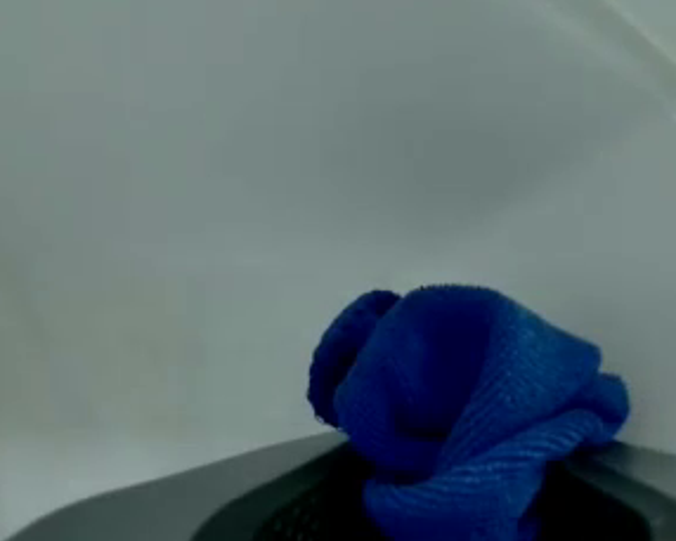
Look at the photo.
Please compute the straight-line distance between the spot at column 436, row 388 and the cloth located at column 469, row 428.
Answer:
1.2 cm
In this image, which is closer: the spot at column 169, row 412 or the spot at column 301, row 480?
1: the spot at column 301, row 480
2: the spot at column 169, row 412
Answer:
1
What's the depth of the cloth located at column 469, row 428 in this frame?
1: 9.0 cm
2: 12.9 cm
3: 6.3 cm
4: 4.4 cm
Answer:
3
